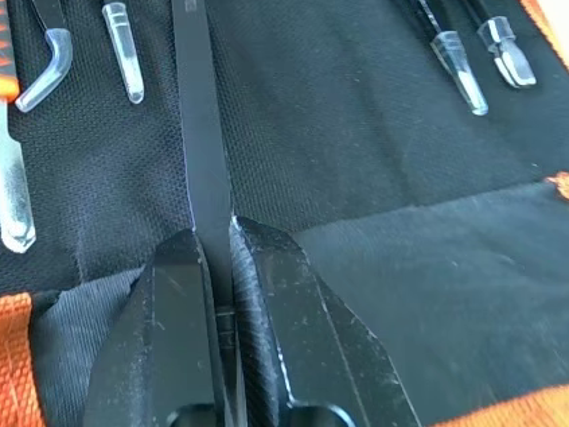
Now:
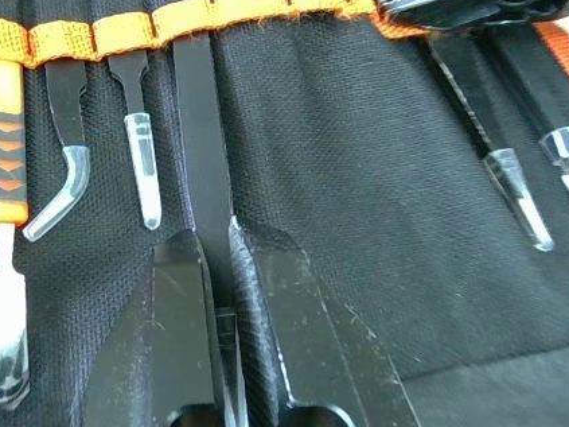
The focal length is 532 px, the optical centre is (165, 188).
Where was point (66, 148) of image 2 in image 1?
[49, 31]
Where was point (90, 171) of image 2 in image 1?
[73, 50]
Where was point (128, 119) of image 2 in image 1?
[106, 8]
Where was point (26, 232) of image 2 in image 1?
[18, 103]
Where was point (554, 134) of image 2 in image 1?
[490, 22]
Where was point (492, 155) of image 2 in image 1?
[440, 37]
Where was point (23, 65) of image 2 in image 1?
out of view
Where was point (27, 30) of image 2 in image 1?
out of view
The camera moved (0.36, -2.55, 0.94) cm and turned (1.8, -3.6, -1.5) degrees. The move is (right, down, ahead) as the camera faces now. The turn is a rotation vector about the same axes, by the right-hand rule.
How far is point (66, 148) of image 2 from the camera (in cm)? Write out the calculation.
Match in image 1: (49, 31)
Lens distortion: small
With the camera's turn undone = (49, 31) rotated by (-1.8, 3.6, 1.5) degrees = (88, 48)
Shift in y = 48 - 148 = -100 px
Pixels from centre = 48 - 188 = -140 px
Depth = (focal length * move down - pixels from centre * move ahead) / shift = (532 * (-2.55) - (-140) * 0.94) / (-100) = (-1356.6 - (-131.6)) / (-100) = -1225 / (-100) = 12.2 cm
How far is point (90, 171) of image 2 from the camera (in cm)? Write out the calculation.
Match in image 1: (73, 50)
Lens distortion: small
With the camera's turn undone = (73, 50) rotated by (-1.8, 3.6, 1.5) degrees = (111, 67)
Shift in y = 67 - 171 = -104 px
Pixels from centre = 67 - 188 = -121 px
Depth = (focal length * move down - pixels from centre * move ahead) / shift = (532 * (-2.55) - (-121) * 0.94) / (-104) = (-1356.6 - (-113.74)) / (-104) = -1242.86 / (-104) = 12.0 cm
